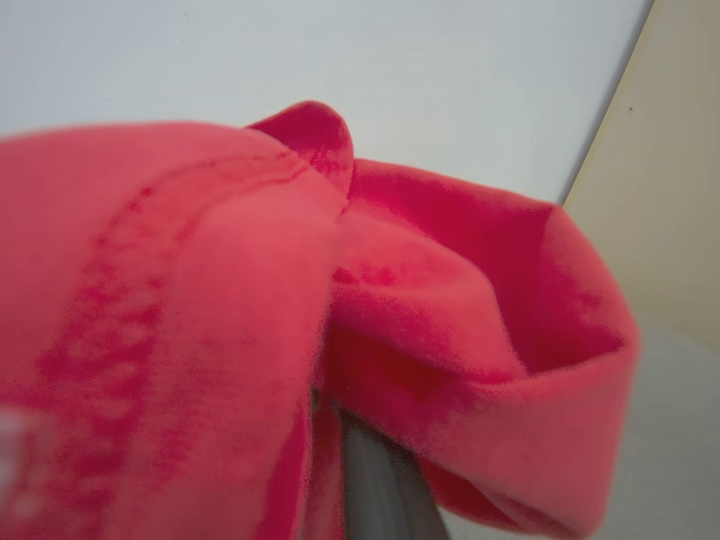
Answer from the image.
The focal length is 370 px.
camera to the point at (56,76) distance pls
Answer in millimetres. Around 333 millimetres.
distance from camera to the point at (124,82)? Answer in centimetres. Around 36.6 centimetres.
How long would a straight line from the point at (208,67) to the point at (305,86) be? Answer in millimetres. Around 111 millimetres.
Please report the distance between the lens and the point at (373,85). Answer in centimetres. Around 49.1 centimetres.
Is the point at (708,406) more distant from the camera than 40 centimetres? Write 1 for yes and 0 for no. 1
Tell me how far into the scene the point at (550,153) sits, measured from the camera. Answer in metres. Around 0.709 metres.
